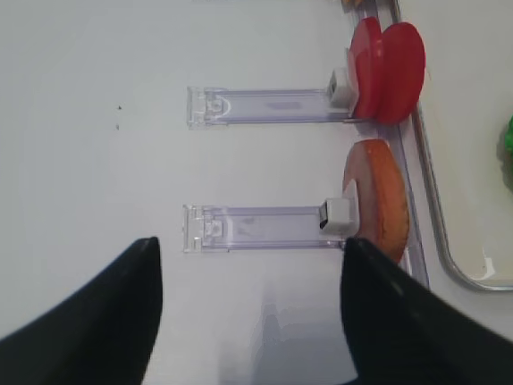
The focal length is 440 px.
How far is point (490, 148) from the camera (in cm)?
38.0
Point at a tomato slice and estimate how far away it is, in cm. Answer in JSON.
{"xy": [365, 52], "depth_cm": 33.8}
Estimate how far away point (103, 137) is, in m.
0.39
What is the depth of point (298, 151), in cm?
38.0
